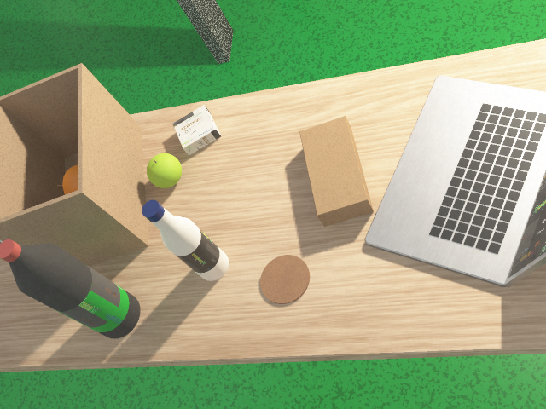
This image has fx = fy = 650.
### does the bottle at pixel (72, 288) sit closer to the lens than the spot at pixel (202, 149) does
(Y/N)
Y

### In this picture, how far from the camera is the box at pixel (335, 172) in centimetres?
about 113.6 centimetres

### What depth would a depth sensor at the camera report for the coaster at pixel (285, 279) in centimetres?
about 112.2 centimetres

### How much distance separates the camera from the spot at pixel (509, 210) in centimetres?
about 102.9 centimetres

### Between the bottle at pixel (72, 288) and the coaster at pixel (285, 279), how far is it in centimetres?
about 35.1 centimetres

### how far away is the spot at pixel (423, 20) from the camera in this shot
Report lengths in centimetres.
about 243.8 centimetres

